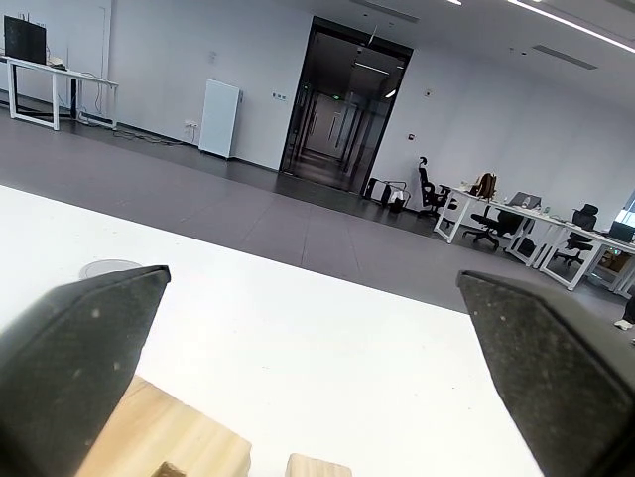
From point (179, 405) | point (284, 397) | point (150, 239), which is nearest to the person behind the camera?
point (179, 405)

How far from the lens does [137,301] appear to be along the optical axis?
8.2 centimetres

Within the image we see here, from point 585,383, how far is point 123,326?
9.8cm

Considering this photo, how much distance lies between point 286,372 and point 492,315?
20.5 cm

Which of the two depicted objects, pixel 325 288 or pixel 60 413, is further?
pixel 325 288

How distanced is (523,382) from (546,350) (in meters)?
0.01

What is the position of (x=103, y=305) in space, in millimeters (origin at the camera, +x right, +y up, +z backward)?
(-47, -11, -66)

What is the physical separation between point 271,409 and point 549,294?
0.658ft

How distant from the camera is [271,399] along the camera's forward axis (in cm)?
22.4

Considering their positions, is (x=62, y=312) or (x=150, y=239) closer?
(x=62, y=312)

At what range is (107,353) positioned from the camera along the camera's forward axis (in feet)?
0.23

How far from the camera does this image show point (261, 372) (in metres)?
0.24

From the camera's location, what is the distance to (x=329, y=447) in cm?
20.2

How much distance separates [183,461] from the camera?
0.13 meters

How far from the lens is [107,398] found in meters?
0.07

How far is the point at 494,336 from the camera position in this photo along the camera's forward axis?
0.08 m

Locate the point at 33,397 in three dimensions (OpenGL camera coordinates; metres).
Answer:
(-0.045, -0.023, -0.047)

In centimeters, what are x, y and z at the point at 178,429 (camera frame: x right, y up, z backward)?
(-6.8, -8.6, -14.7)

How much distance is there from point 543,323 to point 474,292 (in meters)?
0.03

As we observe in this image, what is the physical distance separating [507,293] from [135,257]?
0.37 meters

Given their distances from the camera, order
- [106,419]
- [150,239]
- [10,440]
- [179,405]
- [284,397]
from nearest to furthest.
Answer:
[10,440], [106,419], [179,405], [284,397], [150,239]

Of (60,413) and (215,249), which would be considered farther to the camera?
(215,249)

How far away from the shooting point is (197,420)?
0.504ft
